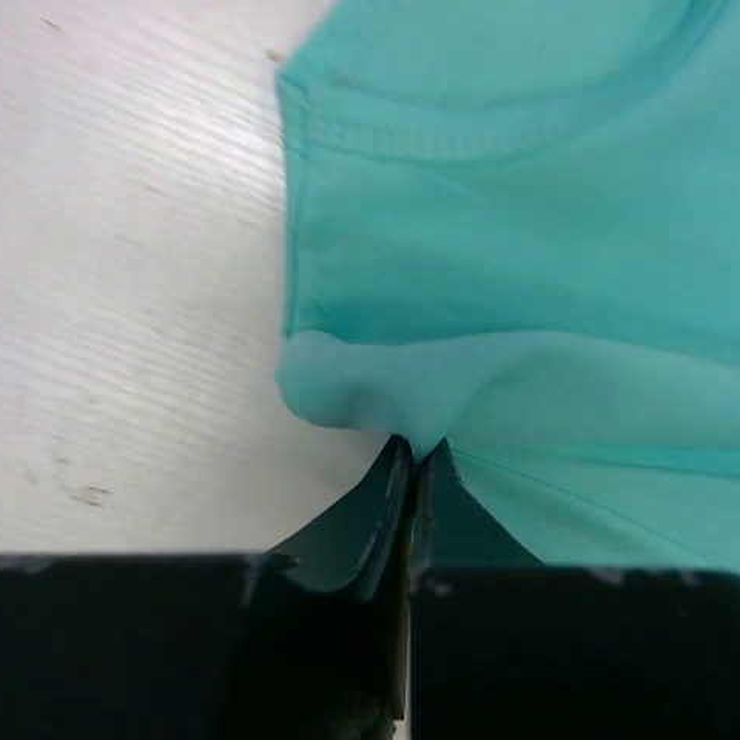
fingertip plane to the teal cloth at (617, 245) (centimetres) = 6
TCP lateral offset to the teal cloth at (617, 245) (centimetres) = right: 5
